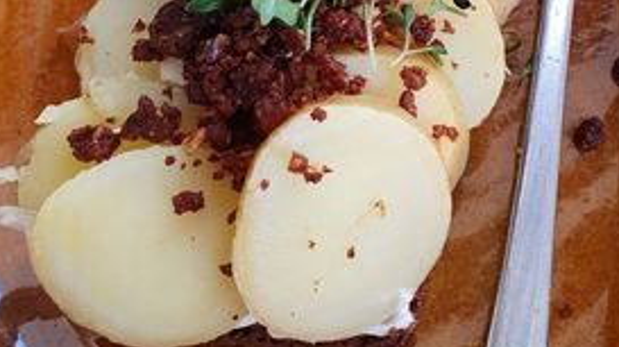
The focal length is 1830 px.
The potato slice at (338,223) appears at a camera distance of 16 inches.
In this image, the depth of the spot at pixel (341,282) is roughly 16 inches.
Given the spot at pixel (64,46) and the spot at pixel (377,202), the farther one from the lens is the spot at pixel (64,46).
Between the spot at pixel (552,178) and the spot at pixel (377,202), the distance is 2 inches.
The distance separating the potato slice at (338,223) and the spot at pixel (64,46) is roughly 4 inches.
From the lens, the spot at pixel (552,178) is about 17 inches away.
